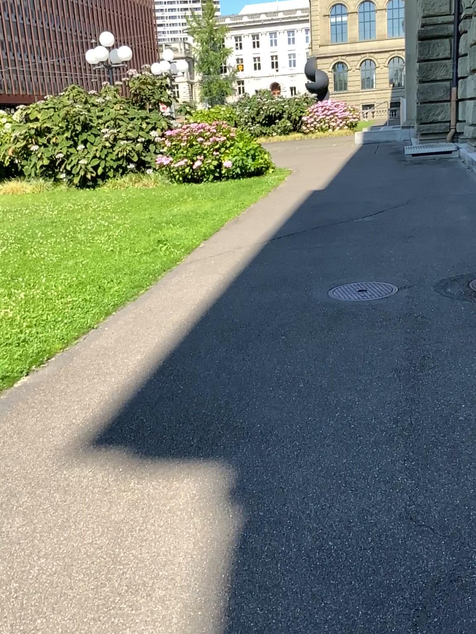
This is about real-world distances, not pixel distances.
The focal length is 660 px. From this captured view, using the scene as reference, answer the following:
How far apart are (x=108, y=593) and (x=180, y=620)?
28cm

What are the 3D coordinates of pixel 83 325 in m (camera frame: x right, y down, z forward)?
(-1.13, 0.06, 4.89)

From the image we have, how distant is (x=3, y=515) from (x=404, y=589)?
1578mm

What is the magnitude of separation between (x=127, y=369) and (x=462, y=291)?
2525mm

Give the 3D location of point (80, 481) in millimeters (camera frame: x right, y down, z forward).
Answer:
(-675, 704, 2901)

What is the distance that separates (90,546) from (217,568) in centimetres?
50

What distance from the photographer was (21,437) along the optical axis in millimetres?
3331

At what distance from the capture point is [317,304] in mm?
4944

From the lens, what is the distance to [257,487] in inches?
107

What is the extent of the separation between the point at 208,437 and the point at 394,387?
3.37 ft

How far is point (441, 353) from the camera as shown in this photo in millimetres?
3841

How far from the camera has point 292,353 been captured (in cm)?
408

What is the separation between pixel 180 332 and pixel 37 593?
2.54 metres

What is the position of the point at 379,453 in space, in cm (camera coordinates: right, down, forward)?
(61, 59, 287)

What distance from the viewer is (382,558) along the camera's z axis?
88.1 inches

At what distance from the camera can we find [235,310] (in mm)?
4974

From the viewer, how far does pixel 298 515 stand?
2.51 m

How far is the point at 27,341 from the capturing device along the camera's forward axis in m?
4.56
